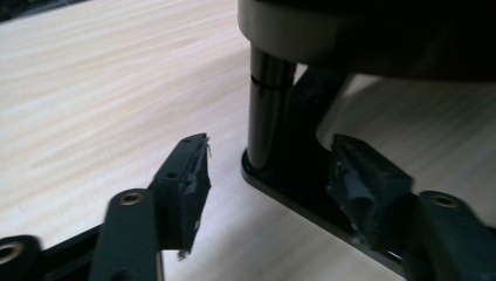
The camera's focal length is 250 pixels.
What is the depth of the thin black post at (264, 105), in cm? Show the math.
Real size ≈ 1.5 cm
Edges: (249, 105), (287, 107)
Size in pixels = √((287 − 249)² + (107 − 105)²) = 38 px
Distance = focal length × real size ÷ size in pixels = 250 × 1.5 ÷ 38 = 9.9 cm
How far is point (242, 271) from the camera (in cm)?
12.7
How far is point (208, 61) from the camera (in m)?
0.21
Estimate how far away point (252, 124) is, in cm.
11.5
